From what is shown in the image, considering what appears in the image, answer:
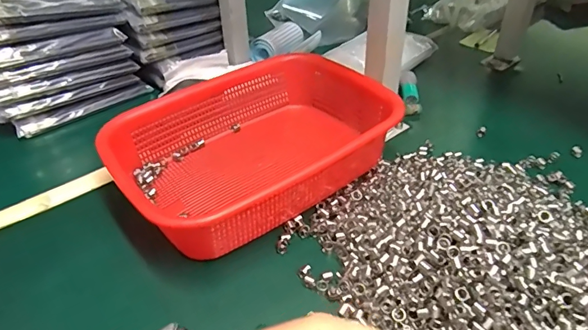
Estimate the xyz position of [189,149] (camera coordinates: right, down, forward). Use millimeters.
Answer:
(-126, -19, 525)

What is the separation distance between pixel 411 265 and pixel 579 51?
0.628m

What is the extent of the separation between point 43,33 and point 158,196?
0.982 ft

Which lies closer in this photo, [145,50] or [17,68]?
[17,68]

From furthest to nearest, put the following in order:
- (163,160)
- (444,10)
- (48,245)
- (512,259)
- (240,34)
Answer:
1. (444,10)
2. (240,34)
3. (163,160)
4. (48,245)
5. (512,259)

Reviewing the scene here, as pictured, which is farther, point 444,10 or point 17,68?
point 444,10

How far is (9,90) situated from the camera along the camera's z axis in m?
0.567

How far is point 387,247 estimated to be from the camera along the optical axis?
372mm

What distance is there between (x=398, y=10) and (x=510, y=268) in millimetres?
274

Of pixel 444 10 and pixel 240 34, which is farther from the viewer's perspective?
pixel 444 10

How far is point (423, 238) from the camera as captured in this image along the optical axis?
1.193 feet

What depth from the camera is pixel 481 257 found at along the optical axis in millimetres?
340

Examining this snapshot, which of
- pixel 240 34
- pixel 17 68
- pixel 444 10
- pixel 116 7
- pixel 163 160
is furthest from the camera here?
pixel 444 10

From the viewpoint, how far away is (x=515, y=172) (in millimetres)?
482

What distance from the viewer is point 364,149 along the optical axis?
1.547ft

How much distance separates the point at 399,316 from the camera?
13.18 inches

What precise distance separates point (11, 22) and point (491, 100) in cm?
66.7

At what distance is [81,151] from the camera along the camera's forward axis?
2.162ft

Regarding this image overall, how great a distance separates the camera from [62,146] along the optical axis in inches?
25.07

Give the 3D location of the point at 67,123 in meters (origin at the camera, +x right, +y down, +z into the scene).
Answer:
(-0.322, -0.059, 0.620)

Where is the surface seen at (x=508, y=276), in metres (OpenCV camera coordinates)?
(0.162, 0.085, 0.330)

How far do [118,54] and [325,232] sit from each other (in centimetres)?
42.6

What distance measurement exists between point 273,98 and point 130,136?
0.625ft
